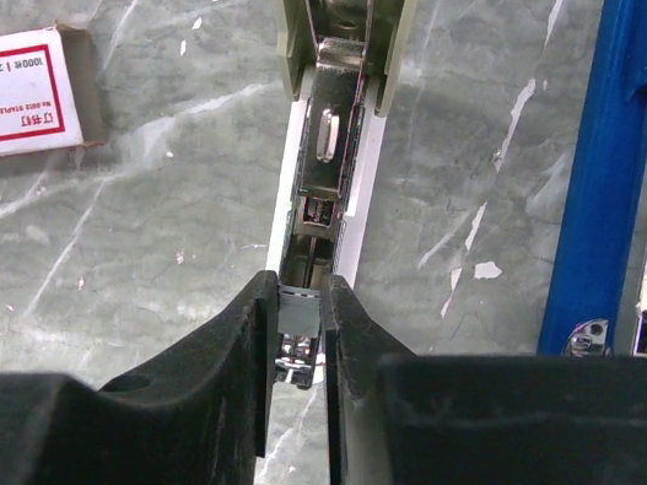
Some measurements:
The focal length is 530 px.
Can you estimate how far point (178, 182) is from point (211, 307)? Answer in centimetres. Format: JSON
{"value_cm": 4.6}

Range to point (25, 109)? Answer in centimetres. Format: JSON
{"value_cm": 16.4}

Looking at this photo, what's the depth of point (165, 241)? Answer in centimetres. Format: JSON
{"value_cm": 18.6}

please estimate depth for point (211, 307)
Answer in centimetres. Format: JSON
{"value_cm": 19.0}

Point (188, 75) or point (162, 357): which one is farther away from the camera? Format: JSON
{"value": "point (188, 75)"}

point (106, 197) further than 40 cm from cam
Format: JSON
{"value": false}

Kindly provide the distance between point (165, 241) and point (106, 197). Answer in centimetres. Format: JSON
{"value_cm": 2.6}

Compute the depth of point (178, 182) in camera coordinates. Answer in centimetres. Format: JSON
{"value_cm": 18.2}

